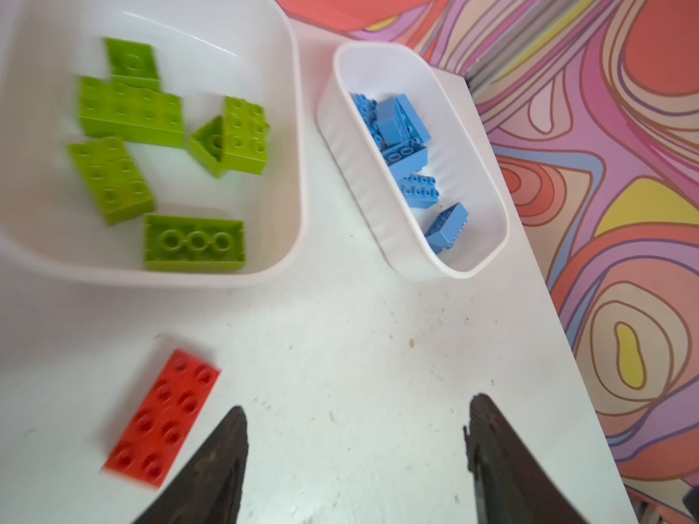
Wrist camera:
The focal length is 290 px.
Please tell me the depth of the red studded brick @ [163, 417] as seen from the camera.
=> 164 mm.
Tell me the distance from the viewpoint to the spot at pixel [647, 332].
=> 455 mm.
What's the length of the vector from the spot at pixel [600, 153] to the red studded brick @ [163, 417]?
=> 630 mm.
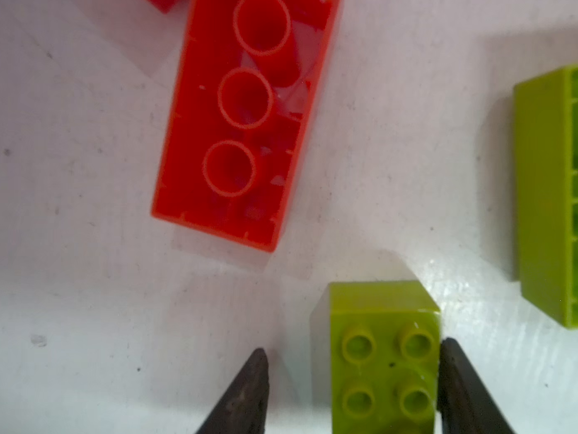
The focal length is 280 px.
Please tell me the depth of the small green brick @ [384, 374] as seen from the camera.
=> 78 mm.
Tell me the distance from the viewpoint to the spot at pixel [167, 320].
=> 106 mm.
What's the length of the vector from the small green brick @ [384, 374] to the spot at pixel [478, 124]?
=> 76 mm.
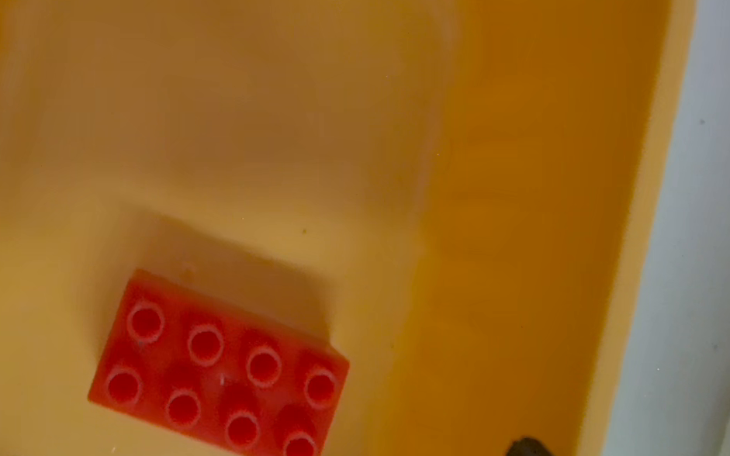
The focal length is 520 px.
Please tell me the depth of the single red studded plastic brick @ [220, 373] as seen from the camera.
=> 136 mm.
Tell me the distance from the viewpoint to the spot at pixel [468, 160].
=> 164 mm.
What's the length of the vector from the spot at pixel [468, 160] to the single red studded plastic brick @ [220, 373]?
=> 91 mm.
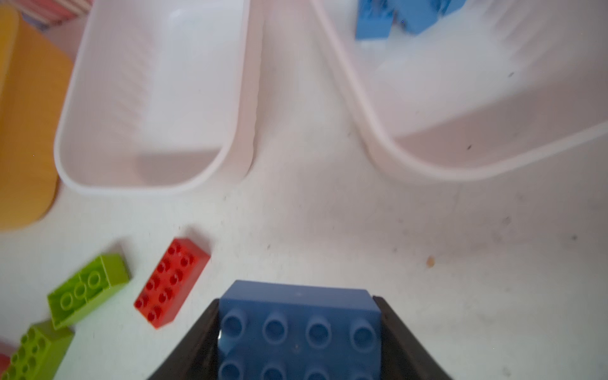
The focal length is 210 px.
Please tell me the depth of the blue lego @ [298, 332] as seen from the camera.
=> 80 mm.
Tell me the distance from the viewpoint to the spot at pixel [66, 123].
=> 179 mm.
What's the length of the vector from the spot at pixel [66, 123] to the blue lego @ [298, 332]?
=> 239 mm.
